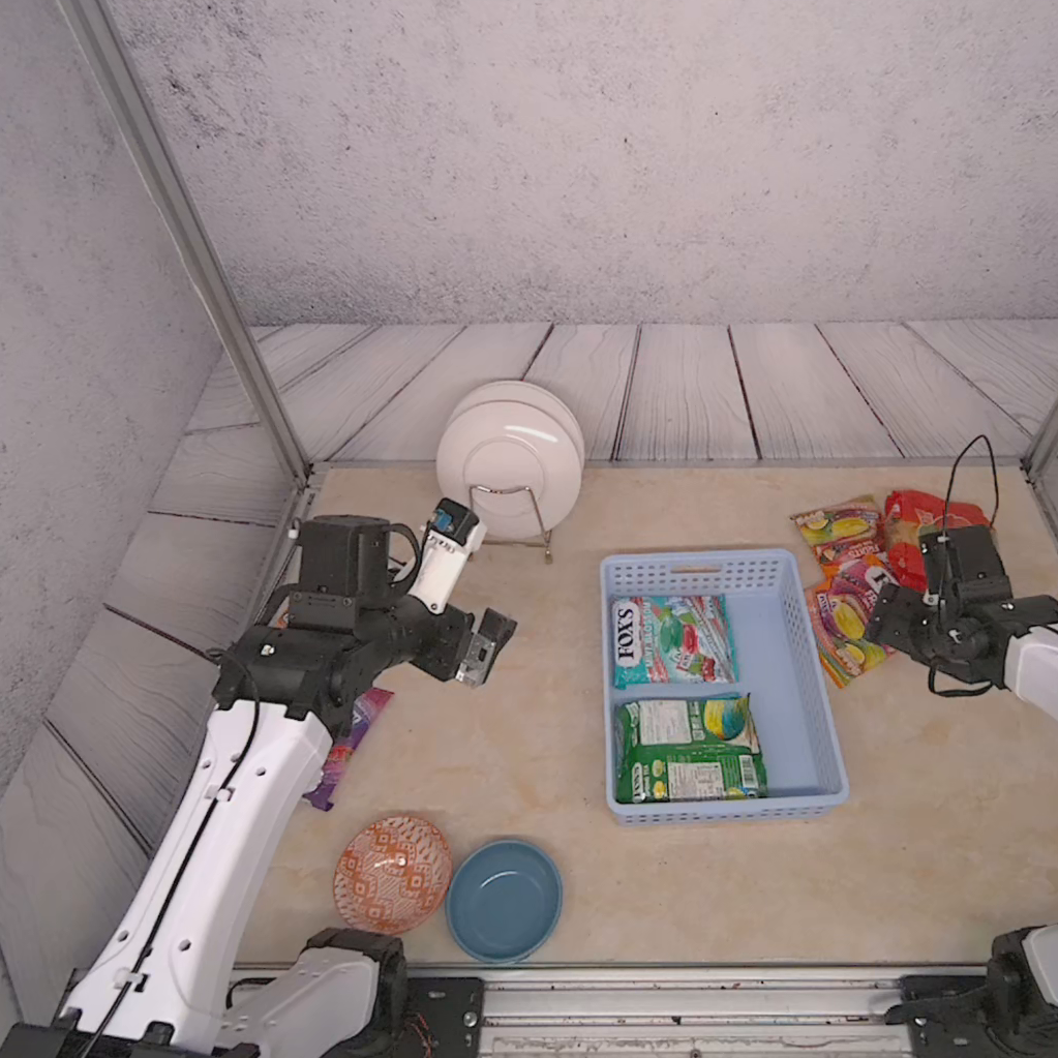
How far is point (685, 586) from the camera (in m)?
1.054
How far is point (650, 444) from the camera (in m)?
1.242
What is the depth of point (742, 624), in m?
1.041
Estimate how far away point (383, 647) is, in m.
0.606
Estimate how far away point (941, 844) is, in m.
0.863
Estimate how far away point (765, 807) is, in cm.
84.1
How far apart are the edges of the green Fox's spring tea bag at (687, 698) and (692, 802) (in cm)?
11.7
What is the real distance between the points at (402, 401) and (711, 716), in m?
0.655
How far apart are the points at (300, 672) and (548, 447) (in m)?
0.572
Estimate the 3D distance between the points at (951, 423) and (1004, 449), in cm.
11.9
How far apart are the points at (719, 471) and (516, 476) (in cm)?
35.6
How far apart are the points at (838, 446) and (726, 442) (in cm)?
18.2
